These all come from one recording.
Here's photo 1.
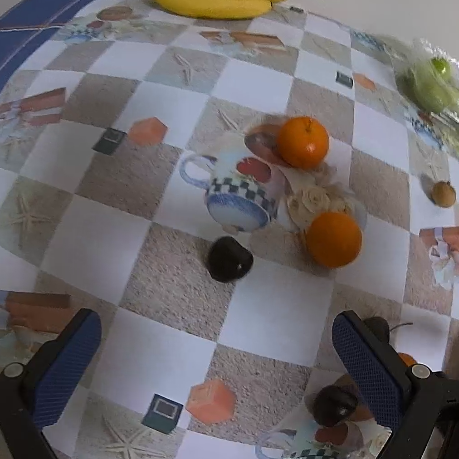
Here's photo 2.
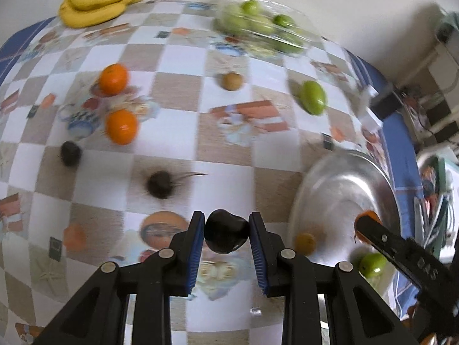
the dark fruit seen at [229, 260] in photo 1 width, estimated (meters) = 0.028
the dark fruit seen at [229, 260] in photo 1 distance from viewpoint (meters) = 0.162
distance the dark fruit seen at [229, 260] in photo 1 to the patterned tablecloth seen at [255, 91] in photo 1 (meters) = 0.163
